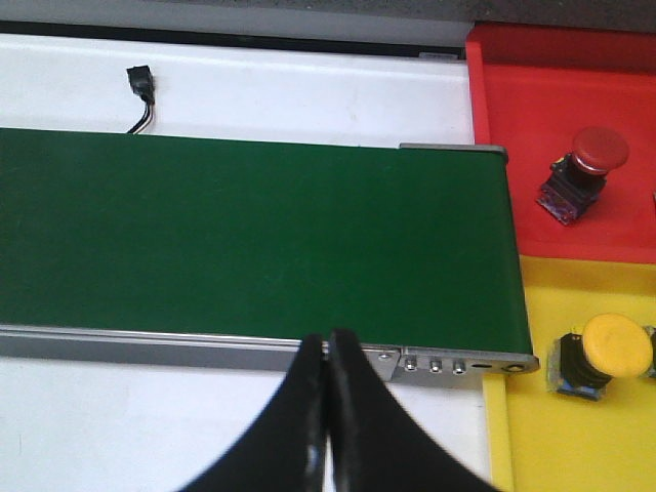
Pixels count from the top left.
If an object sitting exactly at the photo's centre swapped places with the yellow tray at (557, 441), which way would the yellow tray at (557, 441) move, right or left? left
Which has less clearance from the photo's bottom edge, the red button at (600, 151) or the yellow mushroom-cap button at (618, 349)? the yellow mushroom-cap button
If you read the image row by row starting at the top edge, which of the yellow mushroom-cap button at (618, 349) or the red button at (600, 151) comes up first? the red button
